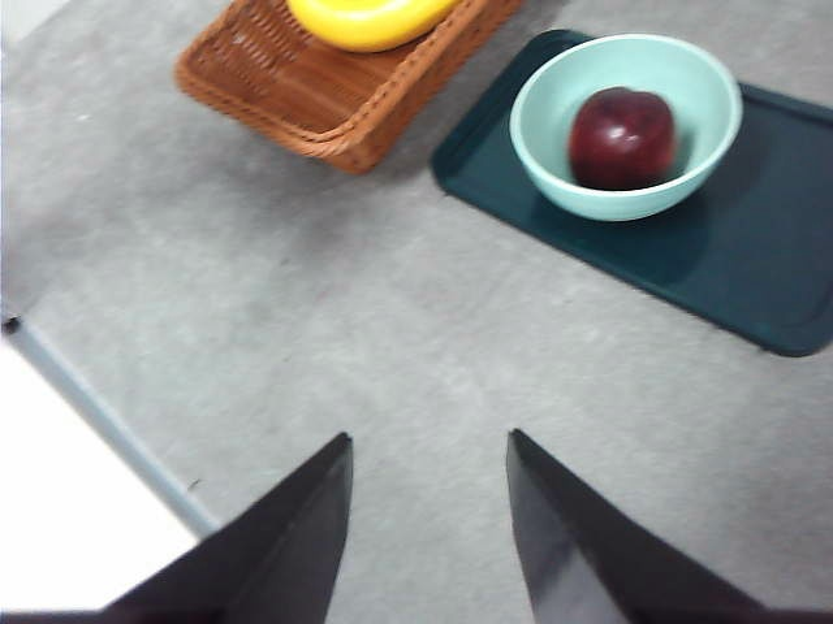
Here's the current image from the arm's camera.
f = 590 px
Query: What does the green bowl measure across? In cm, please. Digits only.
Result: 12.1
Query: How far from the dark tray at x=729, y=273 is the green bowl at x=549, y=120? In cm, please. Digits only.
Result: 14.1
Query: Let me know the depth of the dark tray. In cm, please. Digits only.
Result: 33.0
